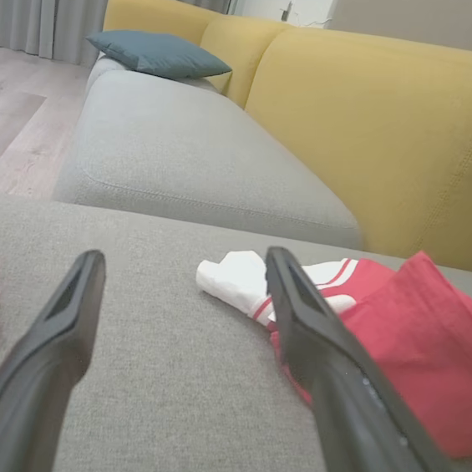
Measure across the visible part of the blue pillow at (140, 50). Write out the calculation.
Actual span ≈ 63.5 cm
Opposite edges: (89, 40), (230, 68)
Span in the image = √((230 − 89)² + (68 − 40)²) = 144 px
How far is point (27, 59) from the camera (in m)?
3.10
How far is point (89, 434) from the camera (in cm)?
21.9
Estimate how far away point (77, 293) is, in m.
0.09
